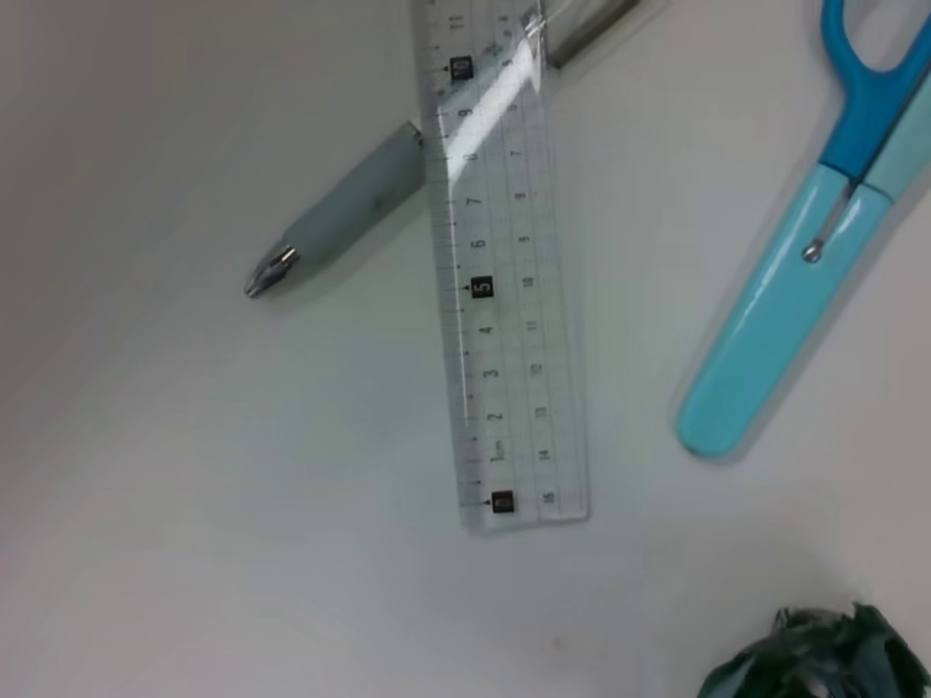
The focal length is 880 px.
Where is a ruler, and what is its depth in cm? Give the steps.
Pixel: (504, 277)
Opposite edges: (437, 267), (558, 255)
Size in pixels = √((558 − 437)² + (267 − 255)²) = 122 px
Physical size ≈ 2.8 cm
Depth = focal length × physical size / size in pixels = 880 × 2.8 / 122 = 20.2 cm
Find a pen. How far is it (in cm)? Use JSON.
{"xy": [341, 211], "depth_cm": 20.4}
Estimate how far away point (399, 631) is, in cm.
20.4
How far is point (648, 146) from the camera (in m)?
0.204
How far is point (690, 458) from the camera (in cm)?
19.8
